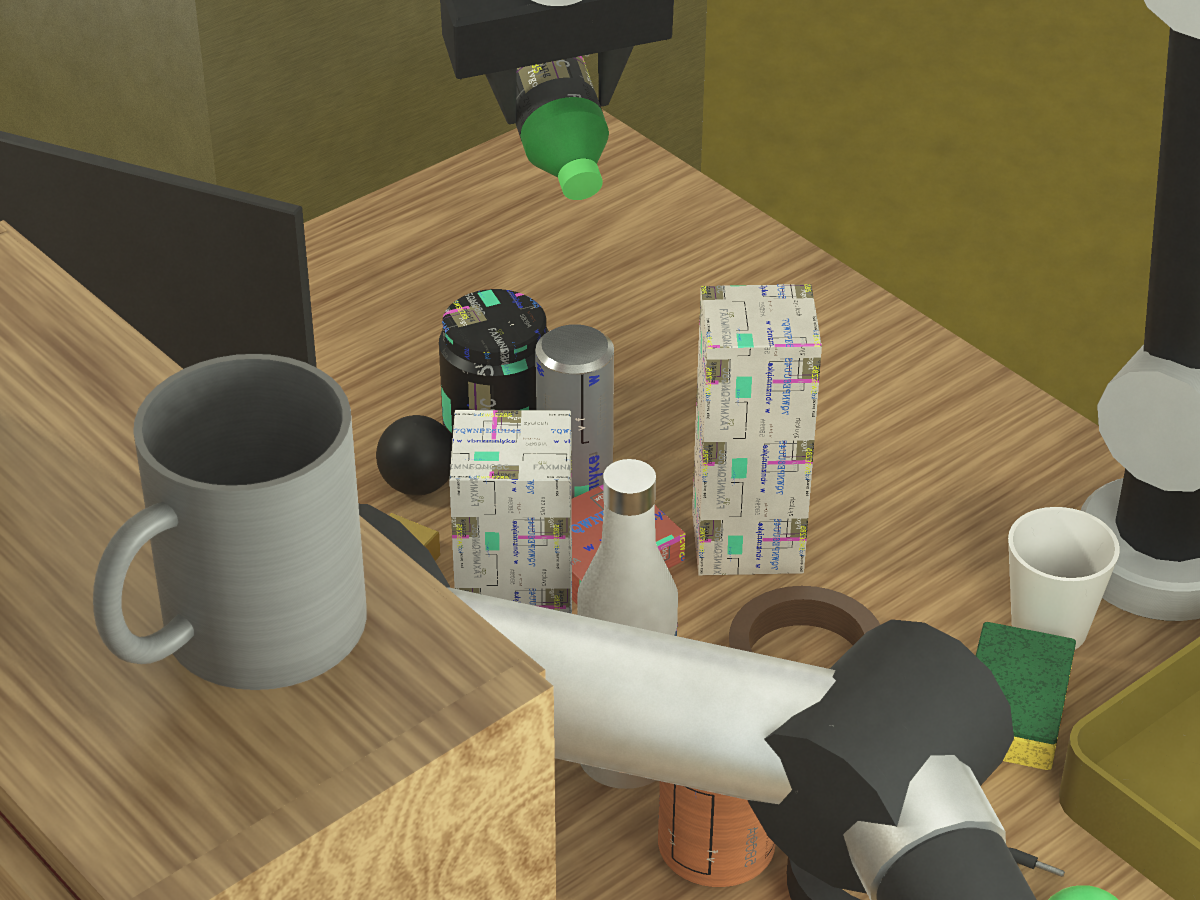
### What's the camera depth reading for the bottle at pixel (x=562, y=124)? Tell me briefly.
Its depth is about 1.75 metres.

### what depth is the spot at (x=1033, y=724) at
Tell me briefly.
1.52 metres or so.

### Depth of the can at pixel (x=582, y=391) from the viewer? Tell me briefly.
Looks like 1.63 metres.

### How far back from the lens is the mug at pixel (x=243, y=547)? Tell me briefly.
Looks like 0.86 metres.

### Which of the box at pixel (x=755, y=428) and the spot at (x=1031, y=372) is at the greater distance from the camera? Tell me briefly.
That would be the spot at (x=1031, y=372).

